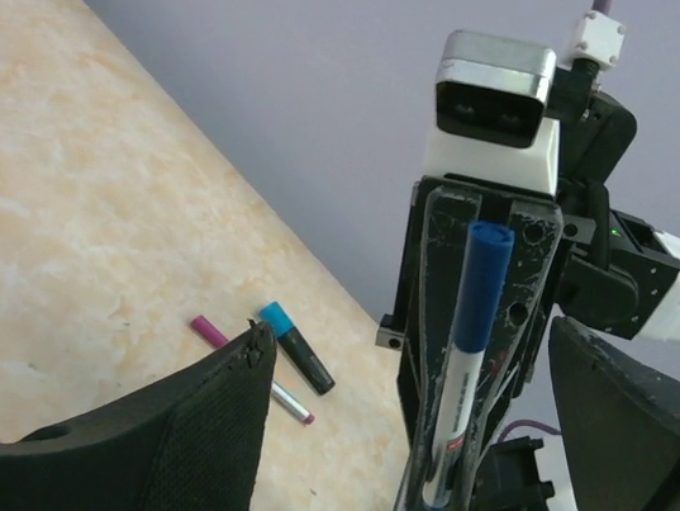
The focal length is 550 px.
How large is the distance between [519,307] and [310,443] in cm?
34.5

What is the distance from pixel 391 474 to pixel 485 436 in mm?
374

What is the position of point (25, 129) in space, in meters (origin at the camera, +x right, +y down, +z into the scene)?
(-0.263, -0.106, 0.502)

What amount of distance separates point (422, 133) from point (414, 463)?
549 millimetres

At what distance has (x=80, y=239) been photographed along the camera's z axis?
0.471 metres

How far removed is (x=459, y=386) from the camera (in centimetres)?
16.9

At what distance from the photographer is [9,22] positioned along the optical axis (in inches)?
22.67

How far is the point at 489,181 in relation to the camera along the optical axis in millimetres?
232

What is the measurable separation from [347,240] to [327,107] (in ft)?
0.595

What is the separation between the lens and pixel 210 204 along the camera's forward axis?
625 millimetres

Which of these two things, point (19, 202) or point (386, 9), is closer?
point (19, 202)

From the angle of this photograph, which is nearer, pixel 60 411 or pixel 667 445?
pixel 667 445

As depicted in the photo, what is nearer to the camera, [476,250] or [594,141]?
[476,250]

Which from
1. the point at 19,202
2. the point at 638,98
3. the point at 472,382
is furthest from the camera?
the point at 638,98

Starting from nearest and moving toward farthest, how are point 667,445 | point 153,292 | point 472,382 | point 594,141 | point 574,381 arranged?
point 667,445 → point 574,381 → point 472,382 → point 594,141 → point 153,292

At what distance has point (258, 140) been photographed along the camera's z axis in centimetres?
76.3

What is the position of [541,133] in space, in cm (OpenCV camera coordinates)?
(8.5, -5.1, 22.1)

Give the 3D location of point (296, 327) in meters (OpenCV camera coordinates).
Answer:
(-0.041, 0.074, 0.569)

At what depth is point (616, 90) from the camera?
596mm

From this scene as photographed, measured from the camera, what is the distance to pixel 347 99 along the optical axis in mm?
709

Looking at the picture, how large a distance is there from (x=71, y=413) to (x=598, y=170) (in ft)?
1.177

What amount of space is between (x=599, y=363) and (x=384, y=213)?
2.122 ft

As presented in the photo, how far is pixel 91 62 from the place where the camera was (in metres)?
0.629
